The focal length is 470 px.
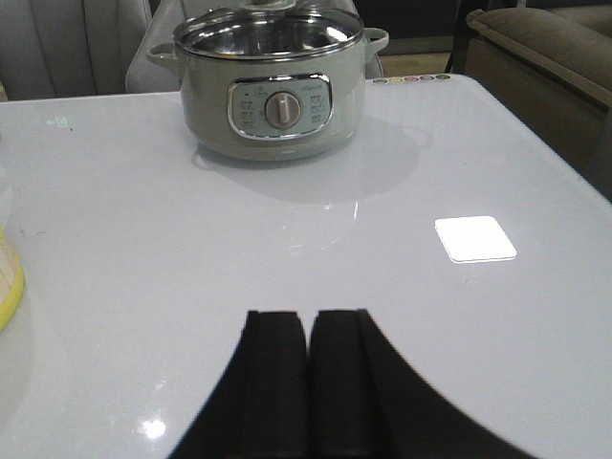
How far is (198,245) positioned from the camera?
475 millimetres

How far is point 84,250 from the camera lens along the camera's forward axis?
0.478 metres

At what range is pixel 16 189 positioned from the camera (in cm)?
57.7

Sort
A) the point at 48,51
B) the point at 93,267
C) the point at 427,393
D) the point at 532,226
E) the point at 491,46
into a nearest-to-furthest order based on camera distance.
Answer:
the point at 427,393, the point at 93,267, the point at 532,226, the point at 48,51, the point at 491,46

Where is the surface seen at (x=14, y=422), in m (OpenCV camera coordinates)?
(-0.198, 0.140, 0.325)

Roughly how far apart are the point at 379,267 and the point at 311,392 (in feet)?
1.156

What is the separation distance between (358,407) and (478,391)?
287 millimetres

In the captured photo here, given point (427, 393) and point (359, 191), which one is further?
point (359, 191)

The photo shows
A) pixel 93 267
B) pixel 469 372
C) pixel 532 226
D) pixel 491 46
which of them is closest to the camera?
pixel 469 372

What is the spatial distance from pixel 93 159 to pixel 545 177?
1.888 ft

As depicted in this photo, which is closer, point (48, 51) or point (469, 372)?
point (469, 372)

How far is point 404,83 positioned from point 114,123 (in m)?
0.489

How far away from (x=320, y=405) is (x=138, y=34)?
1.410m

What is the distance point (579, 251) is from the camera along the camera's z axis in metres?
0.454

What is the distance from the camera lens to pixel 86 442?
31.2 cm

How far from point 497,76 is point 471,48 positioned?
213mm

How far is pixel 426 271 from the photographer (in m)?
0.432

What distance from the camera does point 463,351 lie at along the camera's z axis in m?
0.362

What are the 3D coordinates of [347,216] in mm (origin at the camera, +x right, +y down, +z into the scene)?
(48, -2, 505)

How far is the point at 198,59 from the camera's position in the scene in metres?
0.534

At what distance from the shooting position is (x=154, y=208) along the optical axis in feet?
1.751

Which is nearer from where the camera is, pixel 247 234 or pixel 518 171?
pixel 247 234

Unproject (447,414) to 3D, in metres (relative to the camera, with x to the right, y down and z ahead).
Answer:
(0.023, 0.032, 0.077)
